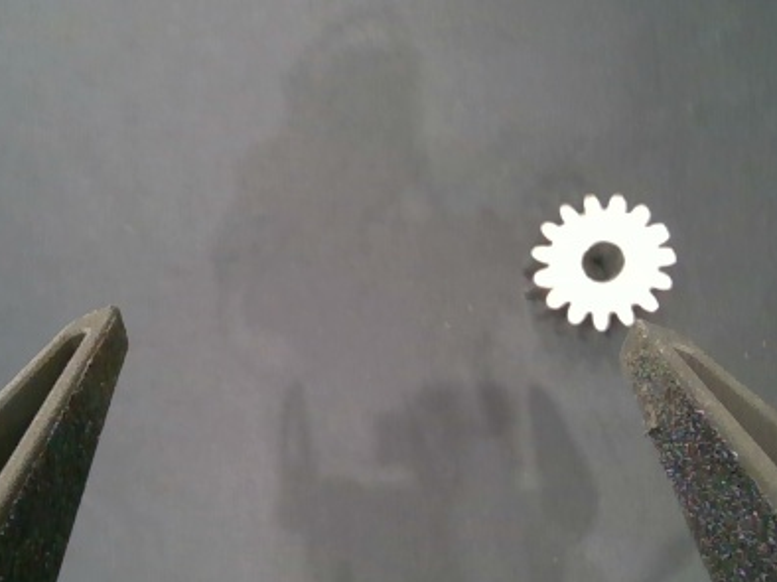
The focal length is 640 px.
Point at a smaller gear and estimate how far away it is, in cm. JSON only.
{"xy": [604, 255], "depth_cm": 25.0}
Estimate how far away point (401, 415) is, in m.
0.28
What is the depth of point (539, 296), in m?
0.27
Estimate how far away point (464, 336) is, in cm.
27.7
